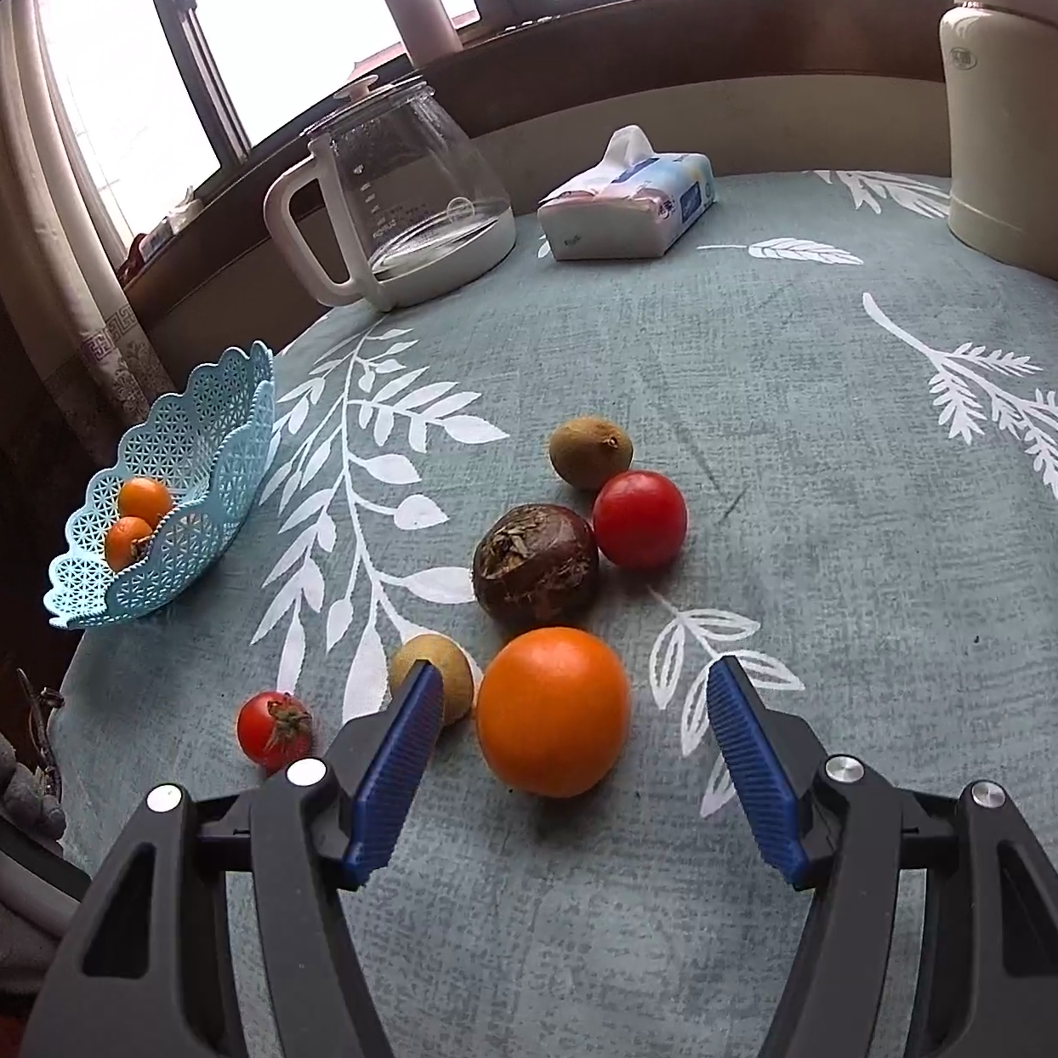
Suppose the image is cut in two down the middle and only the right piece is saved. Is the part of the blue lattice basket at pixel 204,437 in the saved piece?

no

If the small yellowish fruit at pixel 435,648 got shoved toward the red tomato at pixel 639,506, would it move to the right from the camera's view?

yes

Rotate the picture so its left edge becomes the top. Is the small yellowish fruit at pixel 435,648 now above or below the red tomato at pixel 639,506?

above

